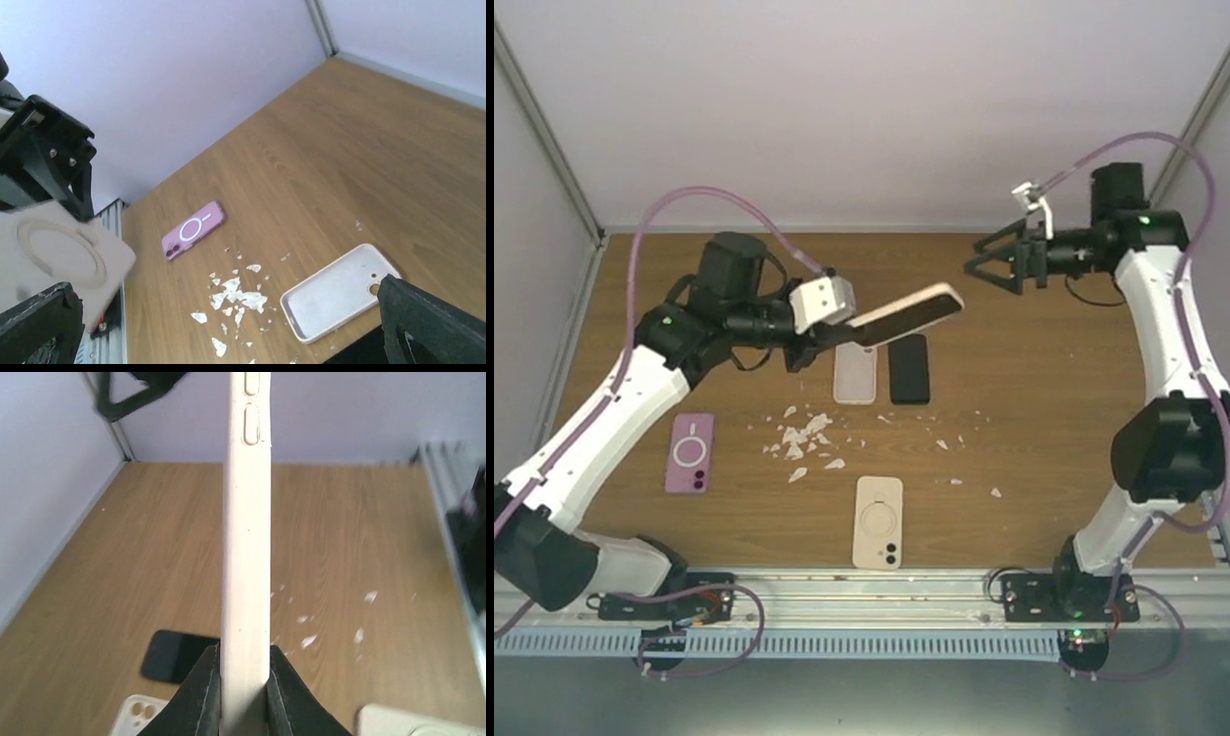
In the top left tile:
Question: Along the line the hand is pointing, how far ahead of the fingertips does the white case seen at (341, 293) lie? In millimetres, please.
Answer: Around 240 millimetres to go.

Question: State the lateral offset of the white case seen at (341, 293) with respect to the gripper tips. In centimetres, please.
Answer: 14.7 centimetres right, approximately.

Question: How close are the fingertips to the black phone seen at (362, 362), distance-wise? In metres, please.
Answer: The fingertips are 0.335 metres from the black phone seen at (362, 362).

